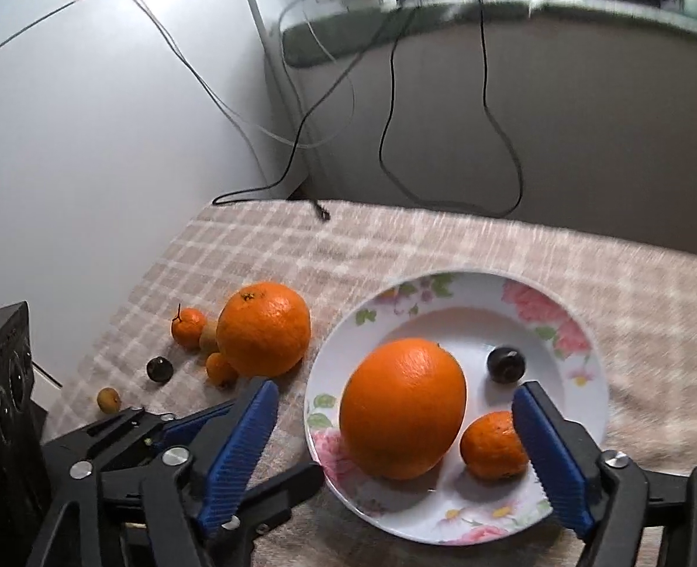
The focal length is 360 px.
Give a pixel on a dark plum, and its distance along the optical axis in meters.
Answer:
[505,363], 0.199 meters

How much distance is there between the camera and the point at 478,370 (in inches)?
8.66

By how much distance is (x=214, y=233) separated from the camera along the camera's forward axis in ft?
1.48

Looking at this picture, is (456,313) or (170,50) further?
(170,50)

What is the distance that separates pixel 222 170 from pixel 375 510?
0.56 metres

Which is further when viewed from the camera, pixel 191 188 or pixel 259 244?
pixel 191 188

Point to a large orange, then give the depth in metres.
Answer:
(402,406), 0.158 metres

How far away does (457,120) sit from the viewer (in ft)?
1.68

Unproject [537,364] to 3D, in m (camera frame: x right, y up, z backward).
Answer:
(0.117, -0.051, -0.200)

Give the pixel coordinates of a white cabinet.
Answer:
(68, 124)

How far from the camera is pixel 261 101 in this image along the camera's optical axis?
1.968 feet

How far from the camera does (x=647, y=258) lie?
0.24 metres

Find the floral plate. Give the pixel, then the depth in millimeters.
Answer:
(583, 341), 181 millimeters

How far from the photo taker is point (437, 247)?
0.32 meters

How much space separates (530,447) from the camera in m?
0.09

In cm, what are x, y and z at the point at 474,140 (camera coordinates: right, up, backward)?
(19.8, 23.4, -52.6)

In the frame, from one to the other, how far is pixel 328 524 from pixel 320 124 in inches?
25.30

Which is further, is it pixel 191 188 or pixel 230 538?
pixel 191 188

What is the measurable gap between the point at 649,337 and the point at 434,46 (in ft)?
1.54

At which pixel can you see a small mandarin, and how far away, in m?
[492, 446], 0.152 m

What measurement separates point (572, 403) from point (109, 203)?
1.774 feet

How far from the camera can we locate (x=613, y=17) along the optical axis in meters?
0.27
